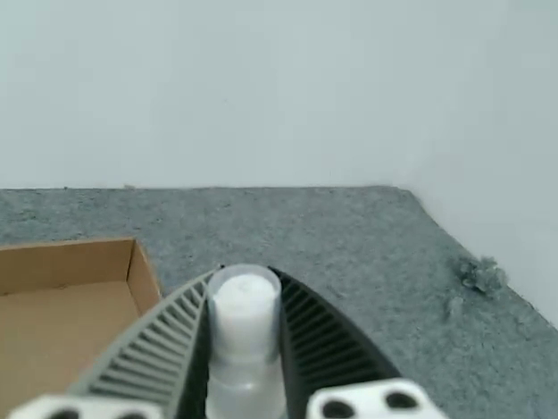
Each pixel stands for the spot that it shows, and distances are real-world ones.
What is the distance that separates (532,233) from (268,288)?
62.0 centimetres

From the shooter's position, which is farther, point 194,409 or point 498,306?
point 498,306

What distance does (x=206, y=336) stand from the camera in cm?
10.7

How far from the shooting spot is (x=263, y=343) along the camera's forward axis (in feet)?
0.373

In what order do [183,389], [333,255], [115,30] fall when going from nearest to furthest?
[183,389] → [115,30] → [333,255]

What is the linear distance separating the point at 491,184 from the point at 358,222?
22.5 cm

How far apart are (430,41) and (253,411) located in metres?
0.601

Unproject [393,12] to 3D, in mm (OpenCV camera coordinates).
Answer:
(148, -255, 529)

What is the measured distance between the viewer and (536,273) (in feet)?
1.980

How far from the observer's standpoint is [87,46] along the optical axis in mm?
405

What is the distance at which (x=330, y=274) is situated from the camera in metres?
0.535

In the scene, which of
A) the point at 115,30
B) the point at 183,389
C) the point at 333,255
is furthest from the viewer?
the point at 333,255

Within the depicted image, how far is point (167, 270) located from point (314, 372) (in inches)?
15.48

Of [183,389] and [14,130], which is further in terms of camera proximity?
[14,130]

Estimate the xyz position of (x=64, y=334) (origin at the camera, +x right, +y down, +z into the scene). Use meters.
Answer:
(-0.189, 0.110, 0.355)

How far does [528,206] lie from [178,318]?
0.643 m

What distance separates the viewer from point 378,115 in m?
0.650

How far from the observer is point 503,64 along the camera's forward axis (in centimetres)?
61.9

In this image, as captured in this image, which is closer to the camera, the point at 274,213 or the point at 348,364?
the point at 348,364

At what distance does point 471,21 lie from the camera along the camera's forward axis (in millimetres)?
595

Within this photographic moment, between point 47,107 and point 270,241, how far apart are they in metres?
0.303

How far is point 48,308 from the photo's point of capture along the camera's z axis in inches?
14.55

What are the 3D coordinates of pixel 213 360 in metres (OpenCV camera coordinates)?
(-0.019, 0.043, 0.114)
